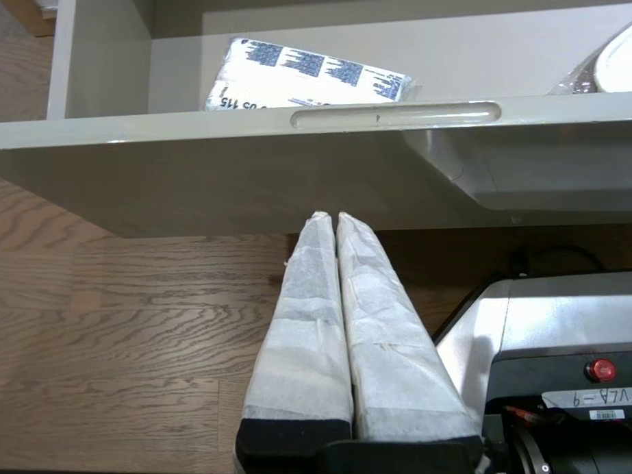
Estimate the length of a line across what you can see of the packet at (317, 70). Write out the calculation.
Actual size ≈ 17.8 cm
Edge pixels: (217, 74), (384, 69)
Size in the image = sqrt((384 - 217)^2 + (74 - 69)^2) = 167 px
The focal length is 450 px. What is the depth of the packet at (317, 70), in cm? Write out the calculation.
Depth = focal length * actual size / size in the image = 450 * 17.8 / 167 = 48.0 cm
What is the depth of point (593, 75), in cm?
45.9
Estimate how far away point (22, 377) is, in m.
0.875
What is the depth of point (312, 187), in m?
0.350
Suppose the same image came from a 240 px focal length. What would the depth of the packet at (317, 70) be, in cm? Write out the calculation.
Depth = focal length * actual size / size in the image = 240 * 17.8 / 167 = 25.6 cm
